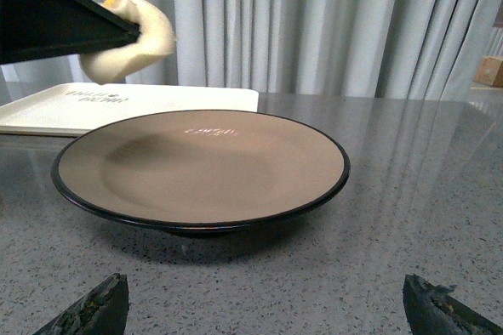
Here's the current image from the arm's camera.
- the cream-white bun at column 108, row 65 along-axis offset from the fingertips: 16.8 centimetres
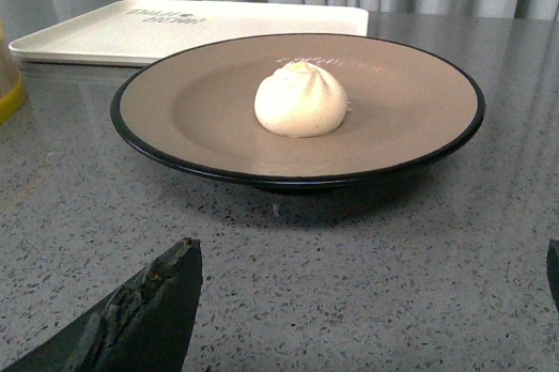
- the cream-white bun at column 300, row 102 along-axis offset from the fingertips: 15.4 centimetres
